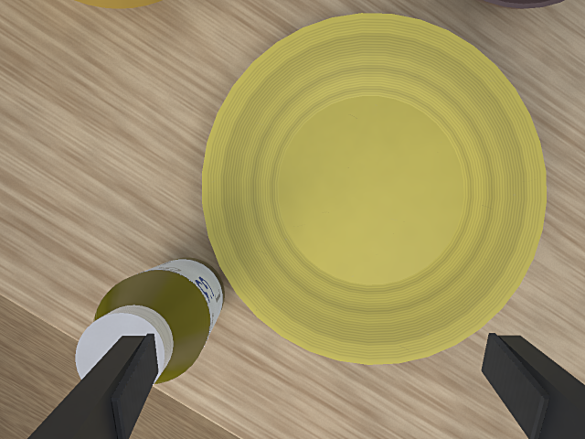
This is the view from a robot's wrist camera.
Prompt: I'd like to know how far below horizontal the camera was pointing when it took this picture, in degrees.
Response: 86°

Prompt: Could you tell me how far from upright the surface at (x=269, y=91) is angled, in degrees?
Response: 70°

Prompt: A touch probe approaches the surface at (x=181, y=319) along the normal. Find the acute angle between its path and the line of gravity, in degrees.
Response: 64°

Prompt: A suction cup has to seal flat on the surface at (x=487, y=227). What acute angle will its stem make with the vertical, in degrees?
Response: 20°

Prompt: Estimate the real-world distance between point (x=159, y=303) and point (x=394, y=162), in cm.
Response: 18cm

